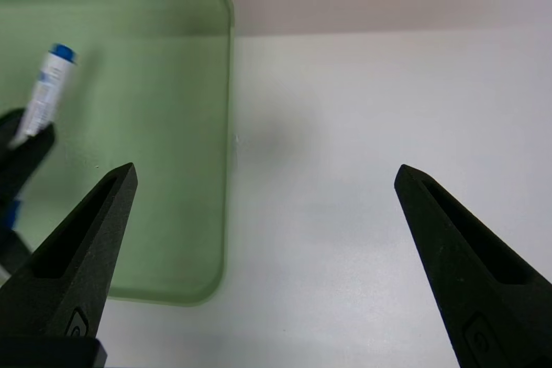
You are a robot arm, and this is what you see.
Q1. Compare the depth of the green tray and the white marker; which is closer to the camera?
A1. the white marker

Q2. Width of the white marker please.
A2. 1.8 centimeters

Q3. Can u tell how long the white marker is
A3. 7.0 centimeters

